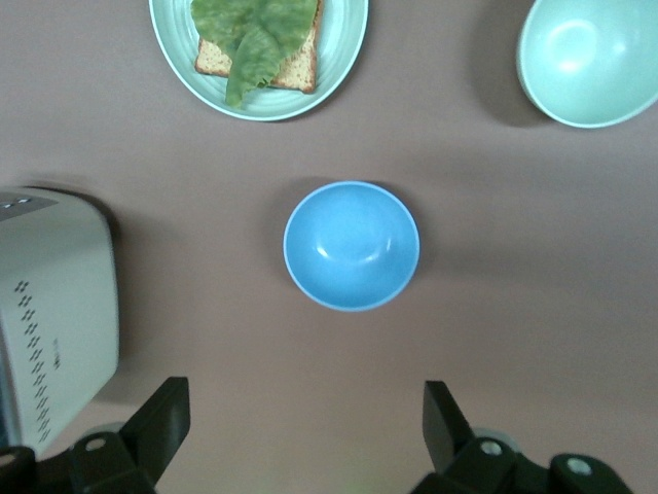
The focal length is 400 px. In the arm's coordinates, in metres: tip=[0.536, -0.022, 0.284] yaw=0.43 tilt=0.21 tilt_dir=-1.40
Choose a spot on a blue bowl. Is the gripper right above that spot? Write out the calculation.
Blue bowl: pixel (351, 237)
Spot straight below the gripper: (336, 233)
Gap right in the image ≈ 0.016 m
Gap up in the image ≈ -0.005 m
Image right, in the arm's axes = (cos(yaw), sin(yaw)) = (cos(0.43), sin(0.43)) = (0.909, 0.417)
Image up, in the arm's axes = (-sin(yaw), cos(yaw)) = (-0.417, 0.909)
Move = gap right × image right + gap up × image up = 0.016 × (0.909, 0.417) + (-0.005) × (-0.417, 0.909) = (0.017, 0.002) m
Target = tip + move = (0.536, -0.022) + (0.017, 0.002) = (0.553, -0.020) m
Length of the move = √(0.017² + 0.002²) = 0.017 m
Lined up (within 0.02 m)? 0.017 < 0.02, so yes
